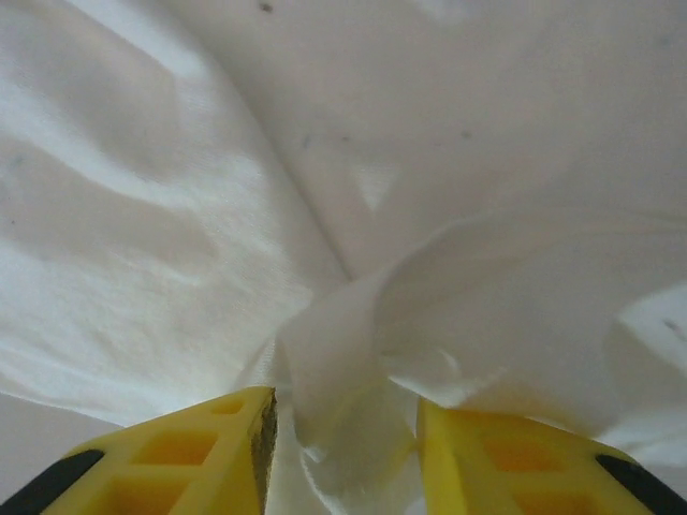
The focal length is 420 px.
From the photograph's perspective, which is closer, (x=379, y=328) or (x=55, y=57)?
(x=379, y=328)

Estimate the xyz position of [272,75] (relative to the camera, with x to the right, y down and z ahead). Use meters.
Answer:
(-0.020, -0.053, 0.123)

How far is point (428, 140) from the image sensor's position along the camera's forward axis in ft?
0.385

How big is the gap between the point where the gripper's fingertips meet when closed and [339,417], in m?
0.007

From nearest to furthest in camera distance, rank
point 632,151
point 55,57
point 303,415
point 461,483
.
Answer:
point 461,483
point 303,415
point 632,151
point 55,57

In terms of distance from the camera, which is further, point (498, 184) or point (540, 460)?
point (498, 184)

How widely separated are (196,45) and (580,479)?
0.439 feet

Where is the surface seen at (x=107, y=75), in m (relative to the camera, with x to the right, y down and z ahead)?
(-0.072, -0.056, 0.128)

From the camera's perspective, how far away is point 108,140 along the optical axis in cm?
12.9

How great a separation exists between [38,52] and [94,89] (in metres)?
0.021

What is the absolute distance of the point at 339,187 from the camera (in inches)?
4.88

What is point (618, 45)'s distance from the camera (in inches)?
4.04

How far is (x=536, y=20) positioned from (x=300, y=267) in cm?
8.9

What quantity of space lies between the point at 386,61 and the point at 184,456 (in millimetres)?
107

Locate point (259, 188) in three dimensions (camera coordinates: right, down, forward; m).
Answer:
(-0.023, -0.020, 0.119)

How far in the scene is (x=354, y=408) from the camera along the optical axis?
8.7 centimetres

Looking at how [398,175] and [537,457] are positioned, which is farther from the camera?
[398,175]

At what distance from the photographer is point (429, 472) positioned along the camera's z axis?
85 mm

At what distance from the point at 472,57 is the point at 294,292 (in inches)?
3.14

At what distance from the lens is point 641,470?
0.061m

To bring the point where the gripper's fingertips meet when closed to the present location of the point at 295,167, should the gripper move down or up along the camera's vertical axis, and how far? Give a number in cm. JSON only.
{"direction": "up", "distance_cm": 6.0}

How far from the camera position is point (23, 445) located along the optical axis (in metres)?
0.187

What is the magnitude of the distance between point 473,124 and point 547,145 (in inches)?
0.78

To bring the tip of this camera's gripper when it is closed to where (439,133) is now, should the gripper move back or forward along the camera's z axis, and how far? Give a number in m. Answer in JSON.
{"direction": "forward", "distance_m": 0.023}

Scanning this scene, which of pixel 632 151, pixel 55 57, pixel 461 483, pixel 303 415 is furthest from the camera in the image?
pixel 55 57

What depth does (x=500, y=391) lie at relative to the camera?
7.6 cm

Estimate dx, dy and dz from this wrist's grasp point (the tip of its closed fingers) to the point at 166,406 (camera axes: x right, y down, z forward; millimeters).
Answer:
(-62, 18, 51)
